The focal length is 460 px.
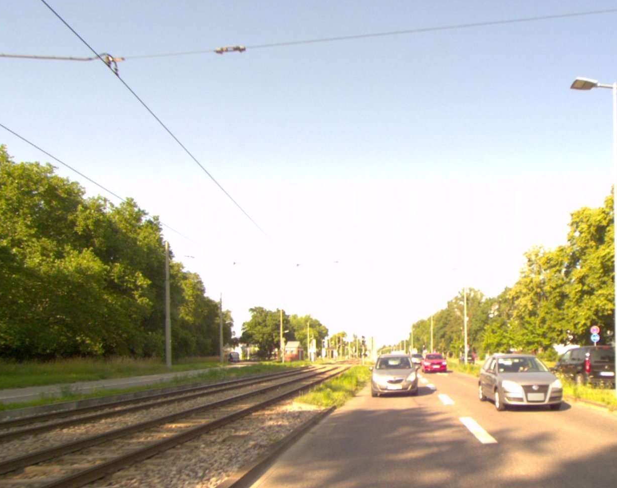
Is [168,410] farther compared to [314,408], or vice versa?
[168,410]

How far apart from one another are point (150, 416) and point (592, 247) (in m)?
51.4

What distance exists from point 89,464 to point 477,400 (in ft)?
36.5

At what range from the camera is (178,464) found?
21.6 ft

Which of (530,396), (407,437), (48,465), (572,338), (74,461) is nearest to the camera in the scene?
(48,465)

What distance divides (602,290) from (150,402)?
4134 centimetres

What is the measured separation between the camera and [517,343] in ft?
187

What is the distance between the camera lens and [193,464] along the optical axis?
261 inches

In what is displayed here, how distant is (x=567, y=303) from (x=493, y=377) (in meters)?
46.0

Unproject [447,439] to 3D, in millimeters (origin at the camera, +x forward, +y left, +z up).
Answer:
(7807, -2624, -3630)

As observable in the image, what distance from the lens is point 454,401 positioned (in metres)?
14.0

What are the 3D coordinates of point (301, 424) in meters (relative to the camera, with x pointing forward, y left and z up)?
(10.16, 0.16, -4.09)

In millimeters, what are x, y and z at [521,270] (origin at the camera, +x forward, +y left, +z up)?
(62931, -31031, -3307)

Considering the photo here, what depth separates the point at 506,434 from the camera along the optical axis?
799cm

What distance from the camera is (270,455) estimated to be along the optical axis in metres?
6.97

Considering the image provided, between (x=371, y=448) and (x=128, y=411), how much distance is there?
30.4 ft

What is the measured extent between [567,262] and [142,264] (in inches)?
1972

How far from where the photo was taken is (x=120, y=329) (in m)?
51.1

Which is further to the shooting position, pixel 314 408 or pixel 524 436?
pixel 314 408

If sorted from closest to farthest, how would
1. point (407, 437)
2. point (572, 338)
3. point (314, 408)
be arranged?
point (407, 437)
point (314, 408)
point (572, 338)

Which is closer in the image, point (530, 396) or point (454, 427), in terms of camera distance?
point (454, 427)

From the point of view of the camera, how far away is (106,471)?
21.8 ft

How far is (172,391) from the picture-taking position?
1942 centimetres
